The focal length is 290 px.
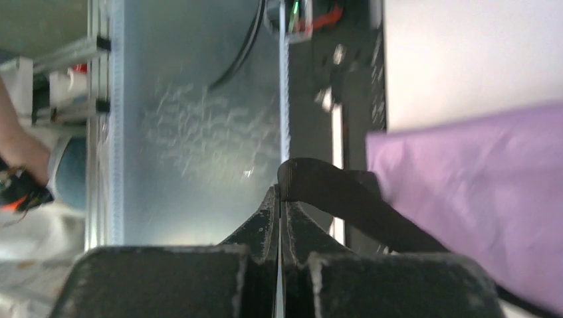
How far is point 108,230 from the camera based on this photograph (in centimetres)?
54.7

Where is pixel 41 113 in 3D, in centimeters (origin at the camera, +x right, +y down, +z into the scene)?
(-55.4, -10.4, 65.9)

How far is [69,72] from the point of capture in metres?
0.635

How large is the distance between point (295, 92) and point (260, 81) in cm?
5.8

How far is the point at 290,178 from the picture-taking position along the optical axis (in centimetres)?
13.6

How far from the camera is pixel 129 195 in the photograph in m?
0.518

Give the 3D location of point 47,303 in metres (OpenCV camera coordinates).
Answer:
(-0.487, 0.300, 0.594)

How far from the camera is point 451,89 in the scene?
288 mm

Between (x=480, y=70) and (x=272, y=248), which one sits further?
(x=480, y=70)

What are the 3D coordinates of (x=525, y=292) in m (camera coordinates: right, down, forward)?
(0.222, 0.122, 0.256)

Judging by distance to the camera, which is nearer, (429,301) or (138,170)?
(429,301)

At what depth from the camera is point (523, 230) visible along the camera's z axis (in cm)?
25.8

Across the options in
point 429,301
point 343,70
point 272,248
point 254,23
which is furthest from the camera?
point 254,23

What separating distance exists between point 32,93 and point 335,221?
79.9cm

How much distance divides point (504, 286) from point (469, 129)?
0.496ft

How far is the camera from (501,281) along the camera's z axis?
0.264m

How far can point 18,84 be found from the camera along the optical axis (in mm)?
677

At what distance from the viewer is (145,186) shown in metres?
0.498

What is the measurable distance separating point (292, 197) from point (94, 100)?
22.56 inches

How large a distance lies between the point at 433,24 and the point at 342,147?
0.161 meters

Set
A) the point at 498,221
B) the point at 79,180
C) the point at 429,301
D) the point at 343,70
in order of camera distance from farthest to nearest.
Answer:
the point at 79,180, the point at 343,70, the point at 498,221, the point at 429,301

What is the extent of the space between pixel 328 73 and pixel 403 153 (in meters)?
0.129

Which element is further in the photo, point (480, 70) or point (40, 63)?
point (40, 63)
